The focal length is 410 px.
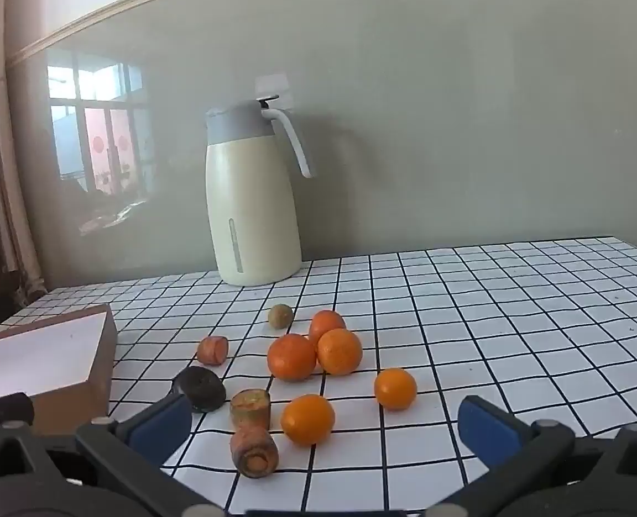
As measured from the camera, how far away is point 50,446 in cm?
7.0

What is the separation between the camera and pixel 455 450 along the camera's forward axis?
229 mm

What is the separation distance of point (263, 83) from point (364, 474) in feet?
2.04

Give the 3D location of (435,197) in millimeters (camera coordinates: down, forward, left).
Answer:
(-105, 674, -196)

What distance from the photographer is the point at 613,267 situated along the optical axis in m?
0.48

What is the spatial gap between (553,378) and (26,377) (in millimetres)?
540

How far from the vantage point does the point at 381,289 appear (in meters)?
0.53

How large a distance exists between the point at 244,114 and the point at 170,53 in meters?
0.26

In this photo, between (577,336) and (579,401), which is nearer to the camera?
(579,401)

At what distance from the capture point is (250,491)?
219mm

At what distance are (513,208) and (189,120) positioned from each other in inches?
23.14

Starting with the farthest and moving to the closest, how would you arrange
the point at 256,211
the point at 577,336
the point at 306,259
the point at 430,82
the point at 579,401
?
1. the point at 306,259
2. the point at 430,82
3. the point at 256,211
4. the point at 577,336
5. the point at 579,401

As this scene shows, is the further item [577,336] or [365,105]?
[365,105]

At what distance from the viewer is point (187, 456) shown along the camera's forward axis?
0.25 meters

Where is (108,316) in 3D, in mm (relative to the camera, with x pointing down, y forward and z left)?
(62, 431, 243)

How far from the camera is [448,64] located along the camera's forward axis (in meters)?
0.62

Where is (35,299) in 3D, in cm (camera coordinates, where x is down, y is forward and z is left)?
(7.3, 76.6, 63.6)

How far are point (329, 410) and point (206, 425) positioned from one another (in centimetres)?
10.3

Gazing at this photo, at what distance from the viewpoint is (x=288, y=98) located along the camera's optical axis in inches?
25.98

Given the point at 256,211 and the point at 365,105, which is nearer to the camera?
the point at 256,211

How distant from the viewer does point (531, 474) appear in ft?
0.20

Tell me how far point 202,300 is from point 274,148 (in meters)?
0.24

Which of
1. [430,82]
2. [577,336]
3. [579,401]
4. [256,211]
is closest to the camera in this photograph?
[579,401]
